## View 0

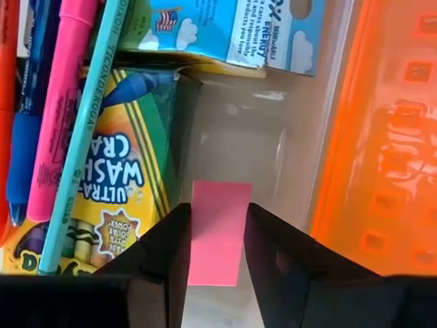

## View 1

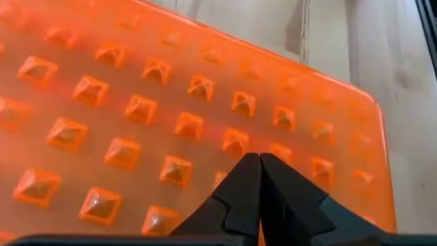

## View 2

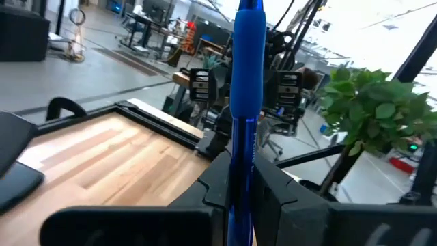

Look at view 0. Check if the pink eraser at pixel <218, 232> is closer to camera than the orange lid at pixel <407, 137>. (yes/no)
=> yes
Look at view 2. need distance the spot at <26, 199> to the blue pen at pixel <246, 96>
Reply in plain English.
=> I get 45.0 cm.
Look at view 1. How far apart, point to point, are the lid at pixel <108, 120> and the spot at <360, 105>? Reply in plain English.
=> Around 11.0 cm, point to point.
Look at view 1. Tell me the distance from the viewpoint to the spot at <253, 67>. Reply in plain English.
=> 14.3 cm or so.
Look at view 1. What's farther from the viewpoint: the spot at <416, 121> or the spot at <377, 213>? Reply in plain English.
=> The spot at <416, 121>, it's more distant.
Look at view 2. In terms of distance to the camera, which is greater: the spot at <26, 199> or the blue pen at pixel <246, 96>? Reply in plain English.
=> I think the spot at <26, 199>.
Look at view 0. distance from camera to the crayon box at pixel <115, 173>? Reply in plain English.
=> Roughly 11.6 cm.
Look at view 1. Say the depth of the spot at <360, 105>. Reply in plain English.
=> Maybe 15.1 cm.
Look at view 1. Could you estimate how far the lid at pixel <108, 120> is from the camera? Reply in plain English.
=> It's roughly 11.2 cm from the lens.
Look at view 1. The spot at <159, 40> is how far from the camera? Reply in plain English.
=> It's 13.4 cm away.
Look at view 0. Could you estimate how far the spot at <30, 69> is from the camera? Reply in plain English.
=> 10.9 cm from the camera.
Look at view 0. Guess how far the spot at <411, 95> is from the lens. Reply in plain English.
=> Depth: 12.5 cm.
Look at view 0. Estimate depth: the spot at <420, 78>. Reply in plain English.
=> The depth is 12.4 cm.
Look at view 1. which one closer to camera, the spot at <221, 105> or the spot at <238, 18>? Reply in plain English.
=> The spot at <221, 105> is nearer.
